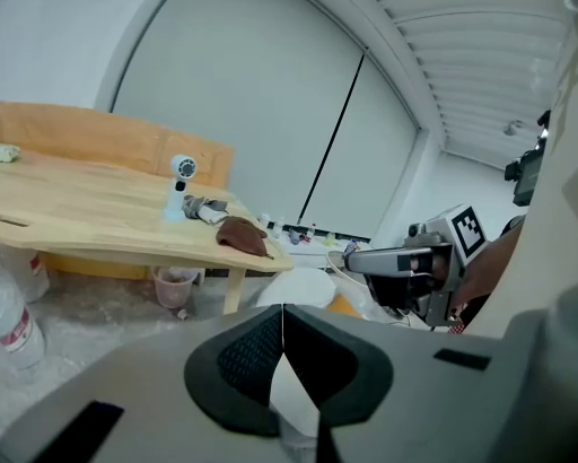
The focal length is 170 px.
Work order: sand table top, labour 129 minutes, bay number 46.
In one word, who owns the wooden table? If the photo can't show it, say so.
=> Unknown
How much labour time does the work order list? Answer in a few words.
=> 129 minutes
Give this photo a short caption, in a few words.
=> Gripper near a wooden table
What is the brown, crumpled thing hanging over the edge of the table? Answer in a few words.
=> A brown cloth
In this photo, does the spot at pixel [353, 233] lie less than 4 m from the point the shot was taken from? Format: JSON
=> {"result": true}
